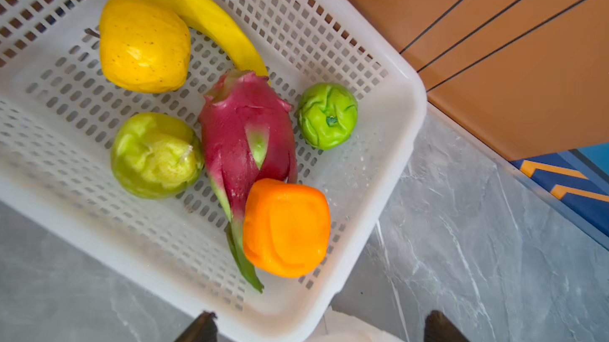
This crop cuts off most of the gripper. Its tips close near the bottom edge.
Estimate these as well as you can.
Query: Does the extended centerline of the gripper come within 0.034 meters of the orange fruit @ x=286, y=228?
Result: no
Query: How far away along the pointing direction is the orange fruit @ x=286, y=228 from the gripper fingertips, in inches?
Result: 4.2 inches
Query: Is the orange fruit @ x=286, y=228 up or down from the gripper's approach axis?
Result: down
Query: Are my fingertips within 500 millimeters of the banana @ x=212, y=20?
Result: yes
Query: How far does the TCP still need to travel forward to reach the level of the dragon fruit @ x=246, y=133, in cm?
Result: 15.2 centimeters
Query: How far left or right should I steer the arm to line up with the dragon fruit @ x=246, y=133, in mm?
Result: left 57 millimeters
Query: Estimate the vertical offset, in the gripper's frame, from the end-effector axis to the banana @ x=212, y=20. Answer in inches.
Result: up 3.3 inches
